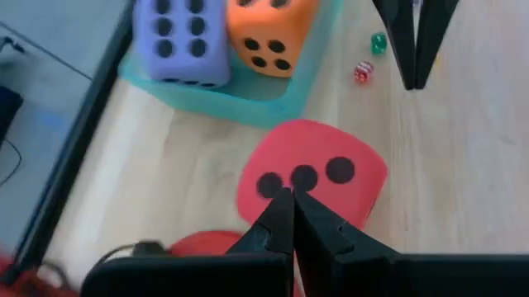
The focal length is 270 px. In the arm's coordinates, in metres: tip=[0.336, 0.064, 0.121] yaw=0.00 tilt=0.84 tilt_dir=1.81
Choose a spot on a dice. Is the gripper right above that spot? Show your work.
Dice: pixel (269, 23)
Spot straight below the gripper: (318, 239)
Gap right in the image ≈ -0.018 m
Gap up in the image ≈ 0.159 m
Image right, in the arm's axes = (cos(yaw), sin(yaw)) = (cos(0.00), sin(0.00)) = (1.000, 0.000)
Image up, in the arm's axes = (-sin(yaw), cos(yaw)) = (0.000, 1.000)
Move = gap right * image right + gap up * image up = -0.018 * (1.000, 0.000) + 0.159 * (0.000, 1.000) = (-0.018, 0.159) m
Target = tip + move = (0.336, 0.064) + (-0.018, 0.159) = (0.318, 0.223) m
Distance to move = sqrt((-0.018)^2 + 0.159^2) = 0.160 m
Lined up (within 0.02 m)? 0.160 >= 0.02, so no
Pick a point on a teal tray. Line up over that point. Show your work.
Teal tray: pixel (267, 106)
Spot straight below the gripper: (318, 239)
Gap right in the image ≈ -0.028 m
Gap up in the image ≈ 0.099 m
Image right, in the arm's axes = (cos(yaw), sin(yaw)) = (cos(0.00), sin(0.00)) = (1.000, 0.000)
Image up, in the arm's axes = (-sin(yaw), cos(yaw)) = (0.000, 1.000)
Move = gap right * image right + gap up * image up = -0.028 * (1.000, 0.000) + 0.099 * (0.000, 1.000) = (-0.028, 0.099) m
Target = tip + move = (0.336, 0.064) + (-0.028, 0.099) = (0.308, 0.163) m
Distance to move = sqrt((-0.028)^2 + 0.099^2) = 0.103 m
Lined up to begin with (within 0.02 m)? 0.103 >= 0.02, so no
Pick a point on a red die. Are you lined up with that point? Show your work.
Red die: pixel (364, 69)
Spot straight below the gripper: (318, 239)
Gap right in the image ≈ 0.058 m
Gap up in the image ≈ 0.148 m
Image right, in the arm's axes = (cos(yaw), sin(yaw)) = (cos(0.00), sin(0.00)) = (1.000, 0.000)
Image up, in the arm's axes = (-sin(yaw), cos(yaw)) = (0.000, 1.000)
Move = gap right * image right + gap up * image up = 0.058 * (1.000, 0.000) + 0.148 * (0.000, 1.000) = (0.058, 0.148) m
Target = tip + move = (0.336, 0.064) + (0.058, 0.148) = (0.394, 0.212) m
Distance to move = sqrt(0.058^2 + 0.148^2) = 0.159 m
Lined up (within 0.02 m)? 0.159 >= 0.02, so no
